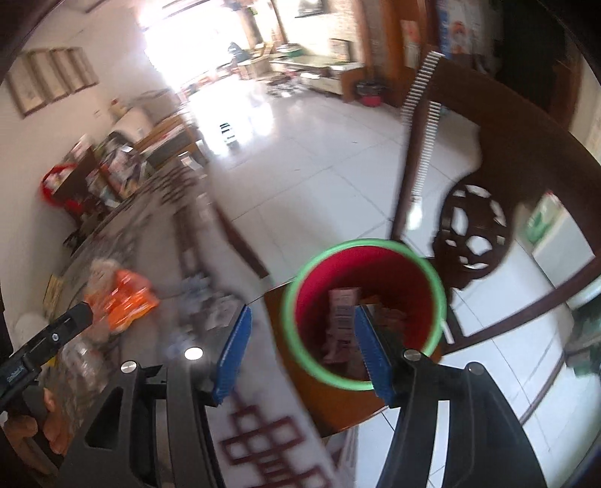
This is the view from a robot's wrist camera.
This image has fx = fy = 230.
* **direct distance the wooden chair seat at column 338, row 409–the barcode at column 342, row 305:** 26 cm.
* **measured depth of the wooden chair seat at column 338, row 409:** 45 cm.
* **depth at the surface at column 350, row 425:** 42 cm.
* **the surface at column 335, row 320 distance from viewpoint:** 46 cm.
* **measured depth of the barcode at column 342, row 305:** 46 cm.
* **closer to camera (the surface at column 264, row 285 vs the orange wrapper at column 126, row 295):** The orange wrapper at column 126, row 295.
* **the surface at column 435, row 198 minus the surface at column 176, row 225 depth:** 77 cm.
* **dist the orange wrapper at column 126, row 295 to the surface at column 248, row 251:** 68 cm.
